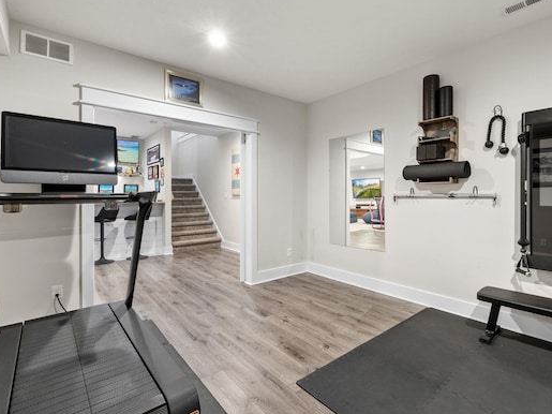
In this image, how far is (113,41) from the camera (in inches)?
115

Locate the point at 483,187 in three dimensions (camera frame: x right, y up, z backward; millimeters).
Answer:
(2044, 193, -2724)

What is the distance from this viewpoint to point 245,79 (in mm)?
3813

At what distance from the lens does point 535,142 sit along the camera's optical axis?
7.84 ft

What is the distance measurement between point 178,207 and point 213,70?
4752 millimetres

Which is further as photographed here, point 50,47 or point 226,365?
point 50,47

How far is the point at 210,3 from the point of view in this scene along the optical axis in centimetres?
235

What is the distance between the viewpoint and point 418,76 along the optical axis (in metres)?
3.26

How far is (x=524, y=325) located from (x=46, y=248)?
4.31 meters

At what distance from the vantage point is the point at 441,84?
3.06 metres

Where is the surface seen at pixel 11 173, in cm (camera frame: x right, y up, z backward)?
(-191, 24, -227)

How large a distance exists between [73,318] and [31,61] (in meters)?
2.17

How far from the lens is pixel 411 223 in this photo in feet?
11.0

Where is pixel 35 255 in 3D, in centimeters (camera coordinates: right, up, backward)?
(-207, -43, -267)

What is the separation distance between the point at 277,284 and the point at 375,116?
2621 millimetres

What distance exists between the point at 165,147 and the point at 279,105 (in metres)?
3.22

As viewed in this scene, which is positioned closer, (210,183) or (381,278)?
(381,278)

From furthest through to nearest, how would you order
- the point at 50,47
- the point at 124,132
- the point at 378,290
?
the point at 124,132, the point at 378,290, the point at 50,47

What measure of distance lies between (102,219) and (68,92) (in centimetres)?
334

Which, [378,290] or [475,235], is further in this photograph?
[378,290]

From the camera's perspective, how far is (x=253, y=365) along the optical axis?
7.09 feet

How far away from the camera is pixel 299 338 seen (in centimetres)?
253

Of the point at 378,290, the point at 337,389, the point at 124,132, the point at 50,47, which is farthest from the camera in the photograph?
the point at 124,132
